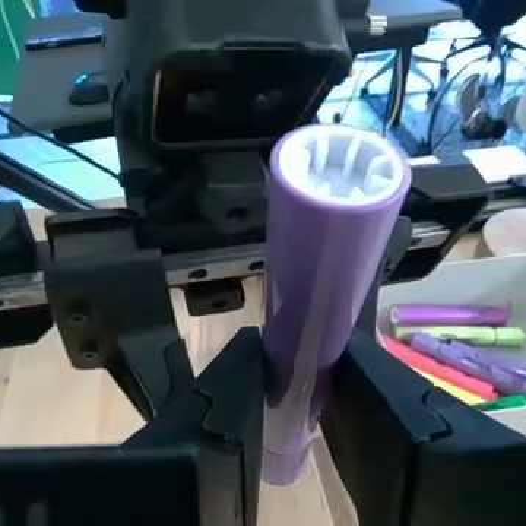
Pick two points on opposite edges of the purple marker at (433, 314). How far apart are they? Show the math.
Actual size ≈ 12.0 cm
Endpoints: (389, 314), (509, 316)
Apparent size = √((509 − 389)² + (316 − 314)²) = 120 px
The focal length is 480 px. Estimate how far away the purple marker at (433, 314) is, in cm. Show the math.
Depth = focal length × actual size / apparent size = 480 × 12.0 / 120 = 48.0 cm
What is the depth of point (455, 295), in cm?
45.8
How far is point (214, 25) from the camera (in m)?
0.103
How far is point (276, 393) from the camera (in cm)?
9.5
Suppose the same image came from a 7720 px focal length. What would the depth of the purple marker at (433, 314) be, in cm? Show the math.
Depth = focal length × actual size / apparent size = 7720 × 12.0 / 120 = 772.0 cm
